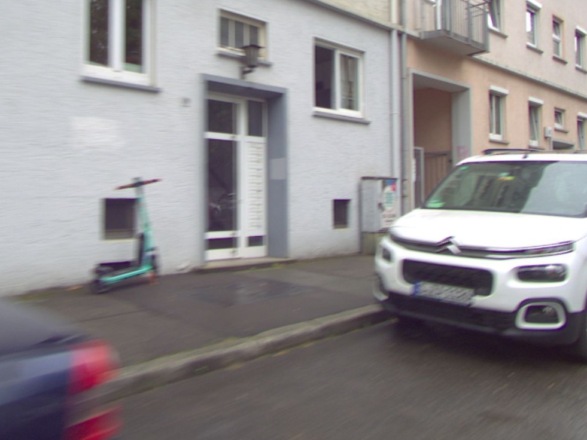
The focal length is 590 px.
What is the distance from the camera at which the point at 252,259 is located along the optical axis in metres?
9.14

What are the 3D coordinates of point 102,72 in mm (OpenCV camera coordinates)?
(-2352, -1749, 6964)

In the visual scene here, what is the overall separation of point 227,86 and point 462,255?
4.66 m

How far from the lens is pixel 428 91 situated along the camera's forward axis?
15.5 m

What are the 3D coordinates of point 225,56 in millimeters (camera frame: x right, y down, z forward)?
(-985, -2301, 8518)

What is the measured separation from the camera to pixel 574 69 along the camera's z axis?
20549 millimetres

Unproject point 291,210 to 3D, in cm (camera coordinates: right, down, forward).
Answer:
(-7, -15, 979)

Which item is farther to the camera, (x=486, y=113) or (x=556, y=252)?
(x=486, y=113)

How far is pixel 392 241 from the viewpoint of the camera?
594 centimetres

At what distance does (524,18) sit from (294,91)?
10.4 meters

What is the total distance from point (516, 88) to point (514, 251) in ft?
42.1

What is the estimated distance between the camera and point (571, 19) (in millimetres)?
20283

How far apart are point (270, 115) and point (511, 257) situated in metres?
5.22

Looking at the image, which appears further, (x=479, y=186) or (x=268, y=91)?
(x=268, y=91)

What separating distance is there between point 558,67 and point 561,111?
1.47 metres

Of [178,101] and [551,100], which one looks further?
[551,100]

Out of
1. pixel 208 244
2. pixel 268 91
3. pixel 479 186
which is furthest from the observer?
pixel 208 244

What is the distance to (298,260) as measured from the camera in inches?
376

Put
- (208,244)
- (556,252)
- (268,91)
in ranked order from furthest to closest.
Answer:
(208,244), (268,91), (556,252)

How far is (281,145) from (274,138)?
173mm

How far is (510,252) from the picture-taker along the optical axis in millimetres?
5233

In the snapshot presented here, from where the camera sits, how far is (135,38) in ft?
25.9

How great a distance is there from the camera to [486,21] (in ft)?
50.6
